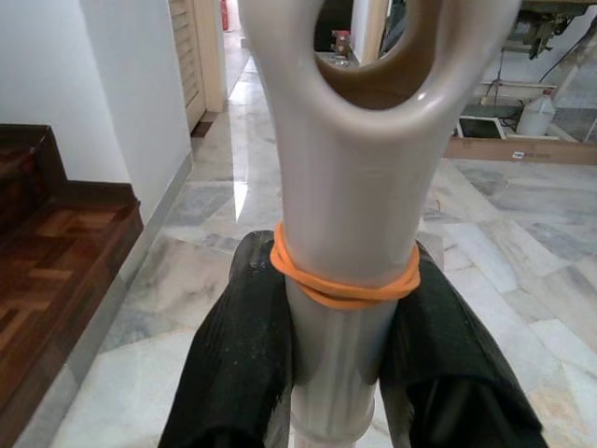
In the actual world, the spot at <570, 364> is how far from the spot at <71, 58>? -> 57.2in
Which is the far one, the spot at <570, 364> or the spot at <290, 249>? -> the spot at <570, 364>
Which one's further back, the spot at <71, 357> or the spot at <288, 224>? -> the spot at <71, 357>
